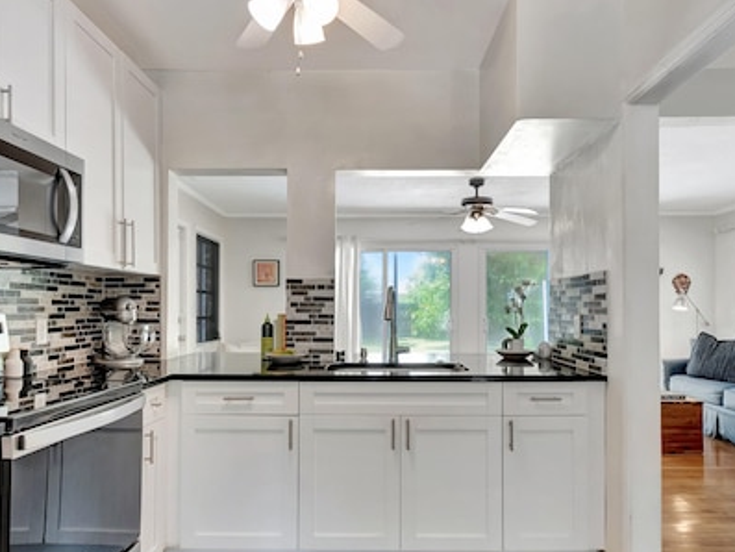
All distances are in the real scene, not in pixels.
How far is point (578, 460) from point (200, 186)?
396 centimetres

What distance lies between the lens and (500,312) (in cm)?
692

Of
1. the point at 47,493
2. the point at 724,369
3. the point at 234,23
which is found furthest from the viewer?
the point at 724,369

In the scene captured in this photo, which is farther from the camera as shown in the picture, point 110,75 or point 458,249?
point 458,249

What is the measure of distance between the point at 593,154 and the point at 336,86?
1384mm

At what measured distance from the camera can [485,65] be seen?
2.94 metres

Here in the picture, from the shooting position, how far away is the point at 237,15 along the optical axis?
2.60m

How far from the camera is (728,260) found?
682 centimetres

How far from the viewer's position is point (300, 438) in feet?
8.12

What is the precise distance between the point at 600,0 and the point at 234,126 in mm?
1862

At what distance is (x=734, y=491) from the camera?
11.8 ft

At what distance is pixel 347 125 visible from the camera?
10.3ft

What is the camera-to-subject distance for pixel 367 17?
2.04m

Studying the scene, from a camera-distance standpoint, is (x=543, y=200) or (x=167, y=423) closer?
(x=167, y=423)

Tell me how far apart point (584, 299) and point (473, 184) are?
2.11 metres

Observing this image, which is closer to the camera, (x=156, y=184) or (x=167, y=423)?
(x=167, y=423)

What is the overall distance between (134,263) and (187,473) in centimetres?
100

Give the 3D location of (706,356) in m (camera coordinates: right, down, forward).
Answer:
(3.60, 0.86, 5.93)

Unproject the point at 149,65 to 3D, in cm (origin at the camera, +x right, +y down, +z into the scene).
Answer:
(-115, -110, 311)

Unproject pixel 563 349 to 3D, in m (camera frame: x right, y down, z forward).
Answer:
(1.05, 0.39, 3.00)

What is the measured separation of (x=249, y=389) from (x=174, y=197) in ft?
4.28

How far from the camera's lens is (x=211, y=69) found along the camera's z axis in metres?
3.13

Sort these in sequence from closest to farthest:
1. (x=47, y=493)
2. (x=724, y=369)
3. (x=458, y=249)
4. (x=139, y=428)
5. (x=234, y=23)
1. (x=47, y=493)
2. (x=139, y=428)
3. (x=234, y=23)
4. (x=724, y=369)
5. (x=458, y=249)
